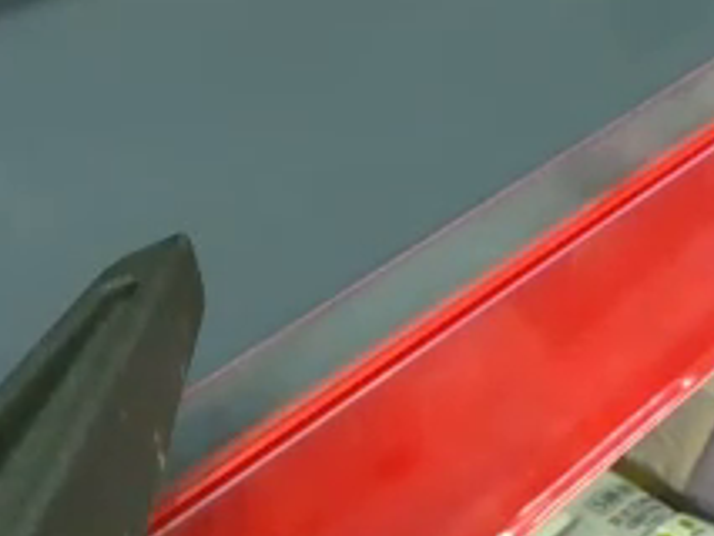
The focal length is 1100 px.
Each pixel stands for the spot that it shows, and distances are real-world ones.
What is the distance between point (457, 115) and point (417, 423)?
6.8 centimetres

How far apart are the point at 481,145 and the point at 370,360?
0.180 feet

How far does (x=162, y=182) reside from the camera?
0.218 metres

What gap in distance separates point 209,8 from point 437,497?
14.7cm

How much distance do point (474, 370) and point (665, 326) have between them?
1.68 inches

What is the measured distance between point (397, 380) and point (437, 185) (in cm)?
4.2

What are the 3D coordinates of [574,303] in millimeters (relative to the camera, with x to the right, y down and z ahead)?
(37, 6, 187)

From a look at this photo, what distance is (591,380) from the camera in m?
0.190

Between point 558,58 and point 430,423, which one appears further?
point 558,58

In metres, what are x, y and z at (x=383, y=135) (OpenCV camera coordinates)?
(0.006, -0.025, 0.215)

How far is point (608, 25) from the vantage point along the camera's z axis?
0.232 meters

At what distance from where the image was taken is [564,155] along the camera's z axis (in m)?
0.191

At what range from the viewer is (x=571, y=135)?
7.91 inches

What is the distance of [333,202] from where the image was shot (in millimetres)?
201

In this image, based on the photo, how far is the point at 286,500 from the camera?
163 millimetres

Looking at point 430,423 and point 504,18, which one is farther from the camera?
point 504,18

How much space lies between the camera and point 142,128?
236 millimetres

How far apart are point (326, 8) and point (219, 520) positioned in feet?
0.469

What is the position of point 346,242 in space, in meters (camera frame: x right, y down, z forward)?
(-0.001, -0.004, 0.191)

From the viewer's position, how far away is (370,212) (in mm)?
197
